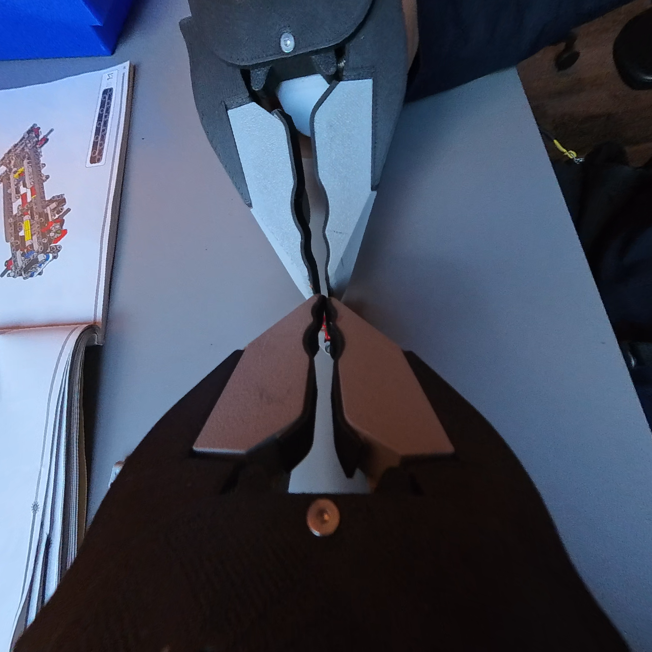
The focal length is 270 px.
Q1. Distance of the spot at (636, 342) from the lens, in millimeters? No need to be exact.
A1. 193 mm

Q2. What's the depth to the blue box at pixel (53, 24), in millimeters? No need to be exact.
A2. 247 mm

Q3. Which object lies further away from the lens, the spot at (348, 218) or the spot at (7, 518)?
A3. the spot at (7, 518)

